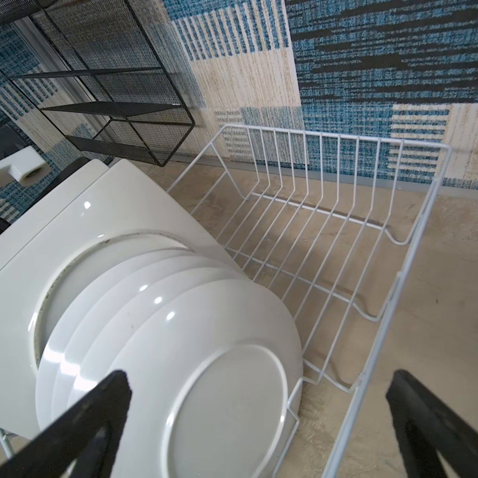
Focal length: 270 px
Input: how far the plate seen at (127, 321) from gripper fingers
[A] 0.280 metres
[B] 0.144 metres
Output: [B]
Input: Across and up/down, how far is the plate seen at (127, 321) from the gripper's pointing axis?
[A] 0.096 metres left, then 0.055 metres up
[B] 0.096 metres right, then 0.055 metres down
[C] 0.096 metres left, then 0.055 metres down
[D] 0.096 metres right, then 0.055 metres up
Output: [C]
